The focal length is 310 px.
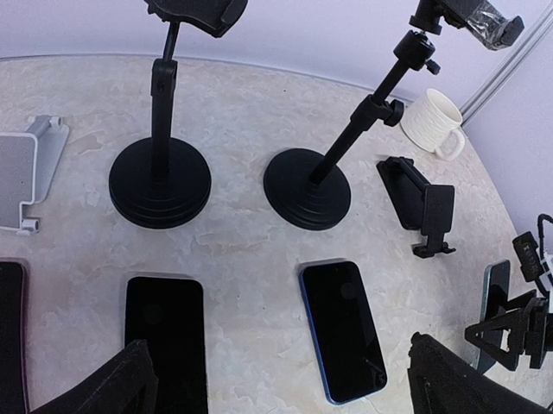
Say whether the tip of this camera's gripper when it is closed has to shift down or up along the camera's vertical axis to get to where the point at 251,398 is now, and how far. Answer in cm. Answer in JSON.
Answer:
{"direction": "down", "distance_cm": 11.8}

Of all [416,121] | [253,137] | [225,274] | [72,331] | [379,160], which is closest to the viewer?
[72,331]

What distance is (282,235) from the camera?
0.332 meters

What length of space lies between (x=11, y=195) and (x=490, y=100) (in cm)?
96.3

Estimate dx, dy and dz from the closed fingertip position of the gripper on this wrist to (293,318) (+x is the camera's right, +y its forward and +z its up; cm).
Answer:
(1.4, 19.1, -5.8)

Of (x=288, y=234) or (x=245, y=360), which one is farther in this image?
(x=288, y=234)

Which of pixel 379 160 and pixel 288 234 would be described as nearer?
pixel 288 234

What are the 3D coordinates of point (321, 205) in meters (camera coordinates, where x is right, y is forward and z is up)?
(0.051, 0.351, 0.002)

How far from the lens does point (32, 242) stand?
0.758 ft

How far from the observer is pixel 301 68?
21.39 inches

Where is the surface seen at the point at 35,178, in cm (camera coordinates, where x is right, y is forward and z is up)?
(-22.9, 22.6, 2.8)

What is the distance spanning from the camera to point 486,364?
0.286 metres

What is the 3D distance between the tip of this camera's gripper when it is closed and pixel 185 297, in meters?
0.181

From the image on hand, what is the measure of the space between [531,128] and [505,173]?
135 millimetres

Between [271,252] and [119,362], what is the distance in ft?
0.806

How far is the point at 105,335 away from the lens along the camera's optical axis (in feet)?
0.720

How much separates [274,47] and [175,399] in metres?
0.532

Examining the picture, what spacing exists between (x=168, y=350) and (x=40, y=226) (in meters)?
0.179

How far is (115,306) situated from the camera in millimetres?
236

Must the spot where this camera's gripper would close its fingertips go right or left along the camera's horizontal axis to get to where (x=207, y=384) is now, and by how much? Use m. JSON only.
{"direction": "left", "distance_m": 0.061}

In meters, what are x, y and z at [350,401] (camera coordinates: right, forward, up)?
(0.071, 0.251, -0.189)

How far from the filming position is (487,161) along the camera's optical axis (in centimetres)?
66.1

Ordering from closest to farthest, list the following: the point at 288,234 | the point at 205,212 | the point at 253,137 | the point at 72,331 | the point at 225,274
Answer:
the point at 72,331
the point at 225,274
the point at 205,212
the point at 288,234
the point at 253,137

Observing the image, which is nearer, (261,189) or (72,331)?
(72,331)

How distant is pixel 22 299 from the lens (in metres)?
0.194

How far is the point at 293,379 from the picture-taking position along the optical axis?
9.96 inches

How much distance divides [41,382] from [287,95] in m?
0.491
